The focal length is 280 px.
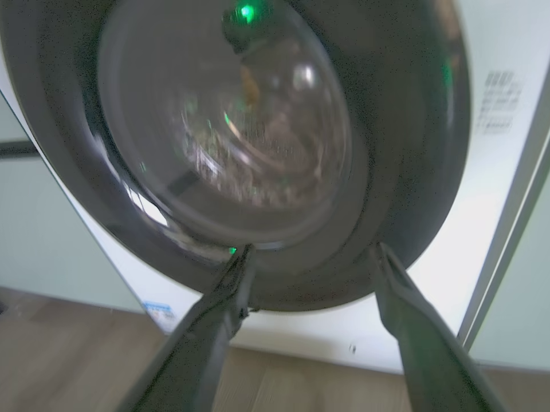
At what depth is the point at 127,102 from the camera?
14.26 inches

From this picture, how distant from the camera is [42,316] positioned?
0.877 metres

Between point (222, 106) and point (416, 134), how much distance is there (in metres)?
0.214

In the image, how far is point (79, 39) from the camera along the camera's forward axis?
0.307 meters

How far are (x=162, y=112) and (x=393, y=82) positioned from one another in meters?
0.274

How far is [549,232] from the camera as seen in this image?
0.286 metres

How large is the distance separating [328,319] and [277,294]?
0.407ft

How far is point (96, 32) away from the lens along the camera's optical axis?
0.303 meters

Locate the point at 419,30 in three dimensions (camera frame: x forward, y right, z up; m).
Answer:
(0.190, 0.104, 0.128)

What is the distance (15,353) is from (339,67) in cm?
103.1

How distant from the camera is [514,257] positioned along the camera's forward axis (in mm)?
316

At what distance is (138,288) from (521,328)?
0.678 metres

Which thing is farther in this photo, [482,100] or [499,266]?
[499,266]

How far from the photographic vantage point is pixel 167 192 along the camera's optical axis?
0.427 m

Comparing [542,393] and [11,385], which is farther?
[11,385]

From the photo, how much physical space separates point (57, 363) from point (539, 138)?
3.356ft

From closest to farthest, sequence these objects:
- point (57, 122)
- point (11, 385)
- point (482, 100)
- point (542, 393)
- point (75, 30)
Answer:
1. point (482, 100)
2. point (75, 30)
3. point (57, 122)
4. point (542, 393)
5. point (11, 385)

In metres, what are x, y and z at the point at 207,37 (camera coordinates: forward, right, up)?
(0.288, -0.067, 0.168)

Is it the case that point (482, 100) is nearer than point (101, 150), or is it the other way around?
point (482, 100)

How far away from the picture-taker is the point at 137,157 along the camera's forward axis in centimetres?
40.7

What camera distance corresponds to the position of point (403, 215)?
0.901 ft

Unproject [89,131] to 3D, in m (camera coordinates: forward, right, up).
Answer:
(0.385, -0.236, 0.095)

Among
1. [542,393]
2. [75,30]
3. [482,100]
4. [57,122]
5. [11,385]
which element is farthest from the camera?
[11,385]
